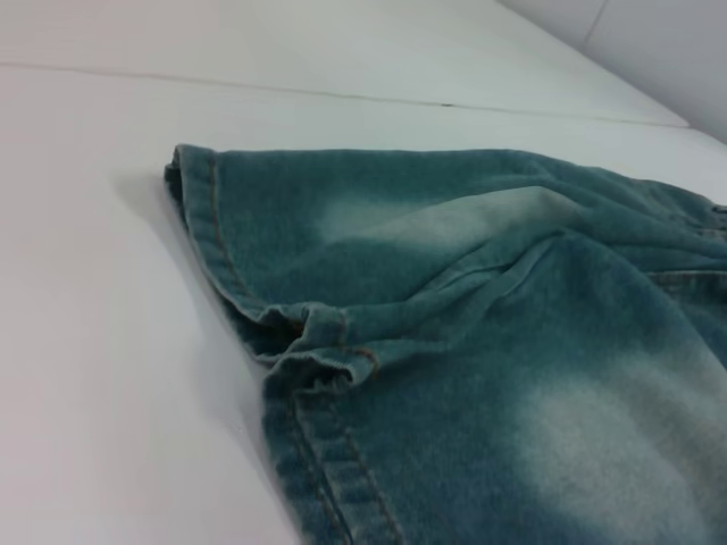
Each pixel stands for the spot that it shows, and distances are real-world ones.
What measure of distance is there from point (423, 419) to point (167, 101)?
0.284 m

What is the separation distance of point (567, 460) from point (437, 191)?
22.0 centimetres

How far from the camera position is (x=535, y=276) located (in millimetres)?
389

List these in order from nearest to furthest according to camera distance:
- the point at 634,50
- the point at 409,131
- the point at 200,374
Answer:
the point at 200,374
the point at 409,131
the point at 634,50

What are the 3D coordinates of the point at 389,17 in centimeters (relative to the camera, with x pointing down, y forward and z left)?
(-31.3, 84.3, -4.0)

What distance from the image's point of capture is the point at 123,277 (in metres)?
0.300

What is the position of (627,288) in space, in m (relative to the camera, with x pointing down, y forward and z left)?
(0.007, 0.390, -0.152)

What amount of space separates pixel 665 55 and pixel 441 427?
90.1 centimetres

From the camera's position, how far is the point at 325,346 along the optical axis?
262mm

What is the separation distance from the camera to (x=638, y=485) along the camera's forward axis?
0.296m

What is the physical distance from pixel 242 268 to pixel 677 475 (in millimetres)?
217

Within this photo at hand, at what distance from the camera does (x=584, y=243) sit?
0.405 meters

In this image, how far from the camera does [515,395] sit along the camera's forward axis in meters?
0.316

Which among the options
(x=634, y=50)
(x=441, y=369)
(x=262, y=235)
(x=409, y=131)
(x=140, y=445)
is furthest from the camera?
(x=634, y=50)

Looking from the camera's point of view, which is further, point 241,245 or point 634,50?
point 634,50

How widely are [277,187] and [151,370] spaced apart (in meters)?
0.153

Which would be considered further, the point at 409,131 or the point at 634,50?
the point at 634,50

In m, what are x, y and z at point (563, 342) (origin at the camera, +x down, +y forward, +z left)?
(0.035, 0.365, -0.109)

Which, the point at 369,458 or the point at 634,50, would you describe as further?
the point at 634,50

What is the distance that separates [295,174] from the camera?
0.397 metres

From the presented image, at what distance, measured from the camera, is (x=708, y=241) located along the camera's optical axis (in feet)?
1.528

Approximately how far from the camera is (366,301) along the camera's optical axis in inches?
12.77

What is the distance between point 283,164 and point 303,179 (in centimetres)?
1.6
